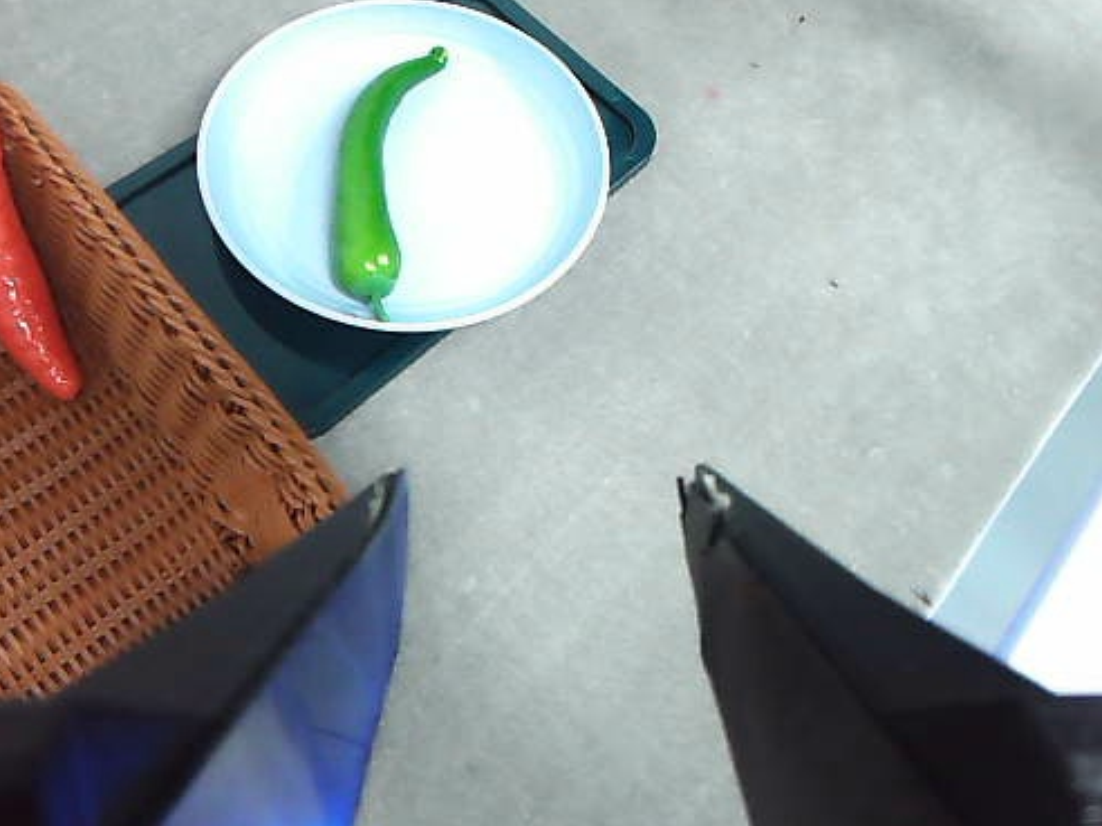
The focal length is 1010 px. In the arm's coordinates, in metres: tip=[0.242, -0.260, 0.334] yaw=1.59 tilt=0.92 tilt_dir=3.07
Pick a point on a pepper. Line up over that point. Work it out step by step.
Pepper: pixel (366, 245)
Spot straight below the gripper: (459, 807)
Gap right in the picture ~ -0.053 m
Gap up in the picture ~ 0.222 m
Picture right, in the arm's axes = (cos(yaw), sin(yaw)) = (cos(1.59), sin(1.59)) = (-0.019, 1.000)
Picture up, in the arm's axes = (-sin(yaw), cos(yaw)) = (-1.000, -0.019)
Move = gap right * picture right + gap up * picture up = -0.053 * (-0.019, 1.000) + 0.222 * (-1.000, -0.019) = (-0.221, -0.057) m
Target = tip + move = (0.242, -0.260) + (-0.221, -0.057) = (0.021, -0.317) m
Distance to move = sqrt((-0.221)**2 + (-0.057)**2) = 0.228 m
Lined up already (within 0.02 m)? 0.228 >= 0.02, so no
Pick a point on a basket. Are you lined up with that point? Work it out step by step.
Basket: pixel (12, 531)
Spot straight below the gripper: (459, 807)
Gap right in the picture ~ -0.180 m
Gap up in the picture ~ 0.094 m
Picture right, in the arm's axes = (cos(yaw), sin(yaw)) = (cos(1.59), sin(1.59)) = (-0.019, 1.000)
Picture up, in the arm's axes = (-sin(yaw), cos(yaw)) = (-1.000, -0.019)
Move = gap right * picture right + gap up * picture up = -0.180 * (-0.019, 1.000) + 0.094 * (-1.000, -0.019) = (-0.091, -0.182) m
Target = tip + move = (0.242, -0.260) + (-0.091, -0.182) = (0.151, -0.442) m
Distance to move = sqrt((-0.091)**2 + (-0.182)**2) = 0.203 m
Lined up (within 0.02 m)? 0.203 >= 0.02, so no
